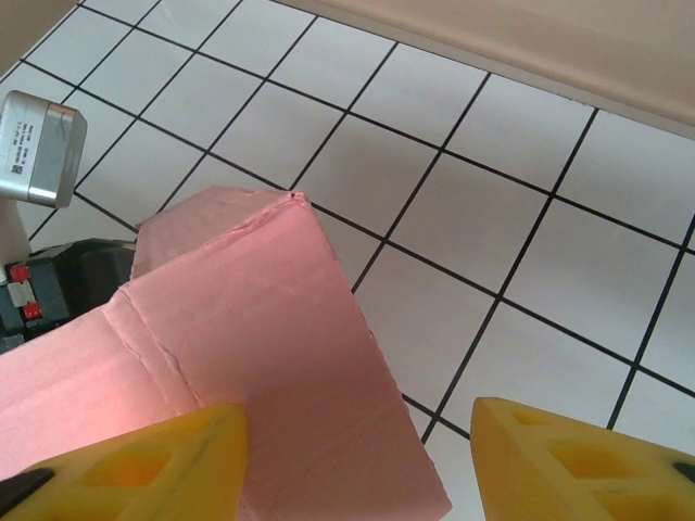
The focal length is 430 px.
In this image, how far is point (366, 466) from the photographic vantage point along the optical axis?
0.104 m

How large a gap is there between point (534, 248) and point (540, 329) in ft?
0.212

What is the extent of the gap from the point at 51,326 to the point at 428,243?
10.29 inches

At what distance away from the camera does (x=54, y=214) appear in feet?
1.358

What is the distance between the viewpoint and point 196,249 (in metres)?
0.085

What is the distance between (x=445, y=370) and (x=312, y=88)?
0.978 ft

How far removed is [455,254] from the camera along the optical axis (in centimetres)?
34.1

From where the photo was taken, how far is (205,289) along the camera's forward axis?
3.39 inches

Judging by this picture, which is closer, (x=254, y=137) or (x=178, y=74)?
(x=254, y=137)

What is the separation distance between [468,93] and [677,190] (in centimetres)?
18.9

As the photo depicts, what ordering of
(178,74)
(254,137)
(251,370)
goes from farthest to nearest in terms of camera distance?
1. (178,74)
2. (254,137)
3. (251,370)

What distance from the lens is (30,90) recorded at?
1.595 ft

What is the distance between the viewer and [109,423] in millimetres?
90

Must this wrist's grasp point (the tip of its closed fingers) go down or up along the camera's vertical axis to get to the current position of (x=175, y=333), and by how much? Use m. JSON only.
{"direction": "up", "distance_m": 0.020}

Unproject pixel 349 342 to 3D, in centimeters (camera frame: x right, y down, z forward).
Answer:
(0.0, 1.7, 9.7)

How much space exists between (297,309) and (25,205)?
0.460 meters

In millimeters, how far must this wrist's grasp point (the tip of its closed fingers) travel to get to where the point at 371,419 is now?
11

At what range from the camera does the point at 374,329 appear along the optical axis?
32.8 cm

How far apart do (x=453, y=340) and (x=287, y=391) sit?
0.796 ft

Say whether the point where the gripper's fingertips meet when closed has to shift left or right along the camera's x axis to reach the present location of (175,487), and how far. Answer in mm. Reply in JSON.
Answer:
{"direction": "left", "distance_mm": 27}

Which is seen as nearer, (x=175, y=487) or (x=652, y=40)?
(x=175, y=487)

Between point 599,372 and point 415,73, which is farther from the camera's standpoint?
point 415,73

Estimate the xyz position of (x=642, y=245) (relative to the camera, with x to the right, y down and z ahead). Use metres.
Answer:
(0.224, -0.015, 0.322)

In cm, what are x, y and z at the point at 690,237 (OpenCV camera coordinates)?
(25.8, -2.1, 32.0)

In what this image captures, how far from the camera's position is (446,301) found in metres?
0.329

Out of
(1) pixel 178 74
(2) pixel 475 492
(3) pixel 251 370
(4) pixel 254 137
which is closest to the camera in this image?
(3) pixel 251 370

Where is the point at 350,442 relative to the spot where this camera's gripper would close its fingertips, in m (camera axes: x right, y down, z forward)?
(-0.001, 0.008, 0.009)
